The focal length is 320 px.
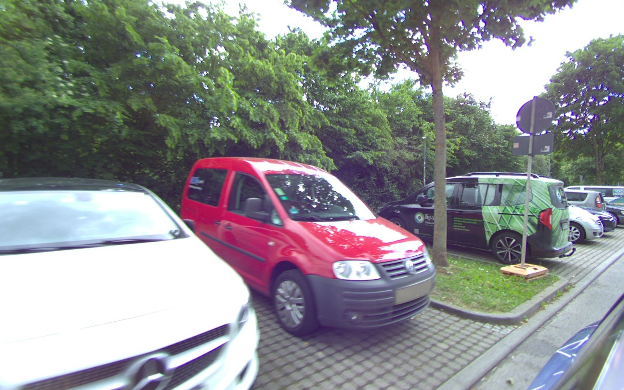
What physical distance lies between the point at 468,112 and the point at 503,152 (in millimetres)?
4768

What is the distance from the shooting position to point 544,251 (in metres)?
6.13

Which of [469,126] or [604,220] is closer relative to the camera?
[604,220]

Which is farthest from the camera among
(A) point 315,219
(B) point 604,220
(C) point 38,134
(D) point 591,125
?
(D) point 591,125

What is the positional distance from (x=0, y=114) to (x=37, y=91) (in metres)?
0.89

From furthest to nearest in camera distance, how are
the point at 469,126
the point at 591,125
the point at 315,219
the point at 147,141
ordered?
the point at 591,125 → the point at 469,126 → the point at 147,141 → the point at 315,219

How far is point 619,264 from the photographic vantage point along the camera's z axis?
22.4ft

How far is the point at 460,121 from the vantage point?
64.8 ft

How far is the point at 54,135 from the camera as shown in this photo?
8.48m

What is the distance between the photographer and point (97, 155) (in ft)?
30.5

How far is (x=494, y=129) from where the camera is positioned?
20.9 m

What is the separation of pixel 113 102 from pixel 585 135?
31798mm

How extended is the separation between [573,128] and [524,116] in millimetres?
24880

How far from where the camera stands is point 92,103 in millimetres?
8178

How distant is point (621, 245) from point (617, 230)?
4717mm

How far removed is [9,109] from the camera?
289 inches

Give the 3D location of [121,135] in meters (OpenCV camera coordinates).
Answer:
(-5.08, -1.47, 8.77)

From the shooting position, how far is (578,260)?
6.98 m

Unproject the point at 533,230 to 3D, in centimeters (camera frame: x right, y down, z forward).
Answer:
(438, 74, 626)

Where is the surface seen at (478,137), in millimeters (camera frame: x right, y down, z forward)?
(10498, -3198, 19861)

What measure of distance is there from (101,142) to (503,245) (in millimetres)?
10554

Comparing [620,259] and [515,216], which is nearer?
[515,216]

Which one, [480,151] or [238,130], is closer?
[238,130]
